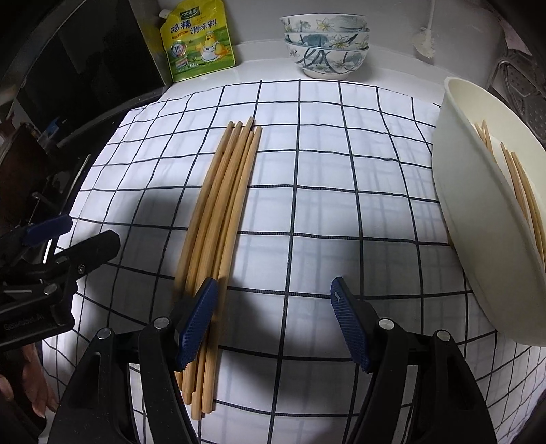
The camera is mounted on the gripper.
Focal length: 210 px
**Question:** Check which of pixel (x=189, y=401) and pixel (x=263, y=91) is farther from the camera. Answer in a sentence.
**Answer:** Between pixel (x=189, y=401) and pixel (x=263, y=91), the one lying at greater depth is pixel (x=263, y=91).

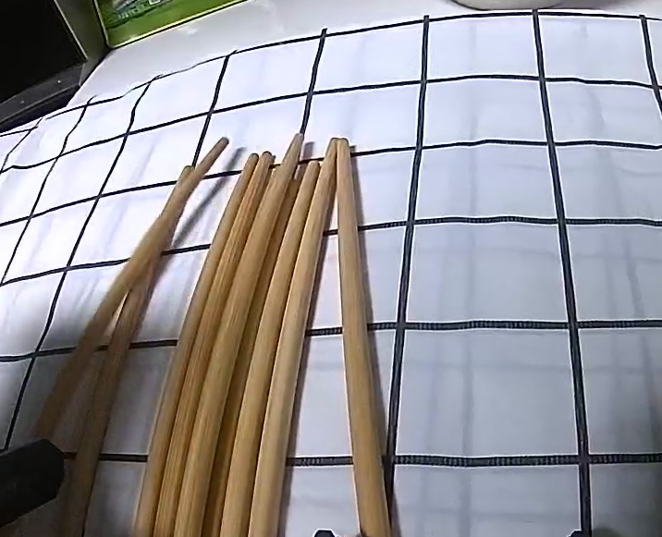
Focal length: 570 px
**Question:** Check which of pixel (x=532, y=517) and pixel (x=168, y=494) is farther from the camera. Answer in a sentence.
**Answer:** Between pixel (x=532, y=517) and pixel (x=168, y=494), the one lying at greater depth is pixel (x=168, y=494).

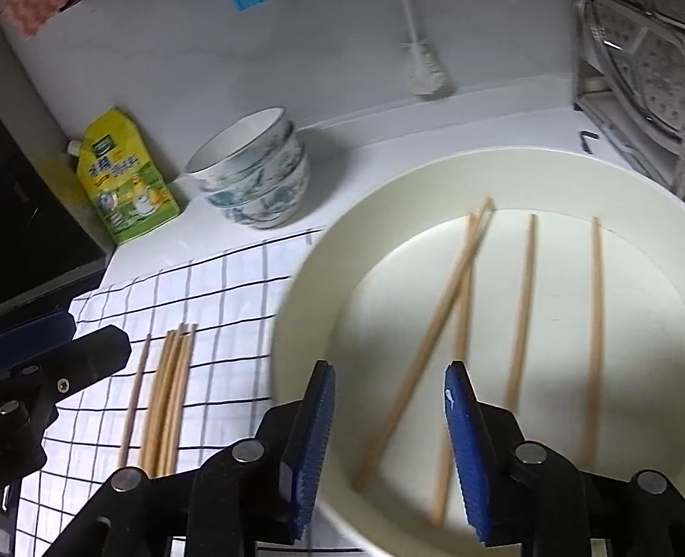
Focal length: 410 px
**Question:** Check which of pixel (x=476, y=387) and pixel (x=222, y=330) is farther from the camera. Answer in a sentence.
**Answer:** Between pixel (x=476, y=387) and pixel (x=222, y=330), the one lying at greater depth is pixel (x=222, y=330).

